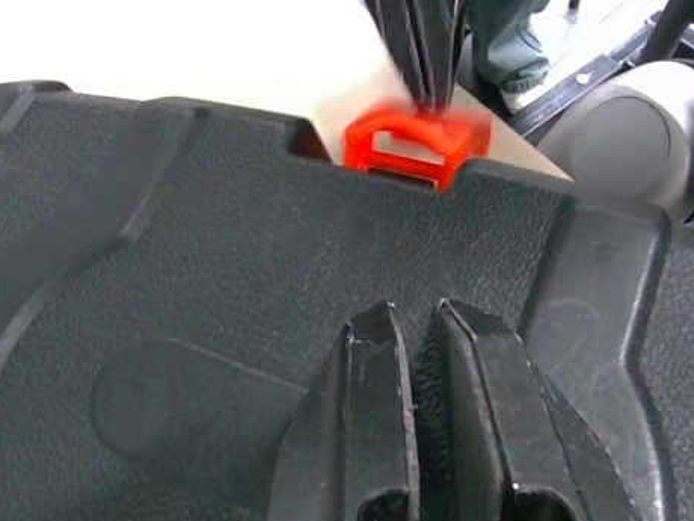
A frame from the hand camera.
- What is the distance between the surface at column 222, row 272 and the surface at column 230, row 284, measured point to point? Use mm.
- About 4mm.
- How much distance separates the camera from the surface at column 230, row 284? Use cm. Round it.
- About 12cm.
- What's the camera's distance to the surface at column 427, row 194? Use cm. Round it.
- About 12cm.
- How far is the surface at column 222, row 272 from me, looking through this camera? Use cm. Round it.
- About 12cm.
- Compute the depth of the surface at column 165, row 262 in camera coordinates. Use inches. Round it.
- About 5in.
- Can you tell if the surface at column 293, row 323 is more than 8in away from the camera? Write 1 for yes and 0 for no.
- 0
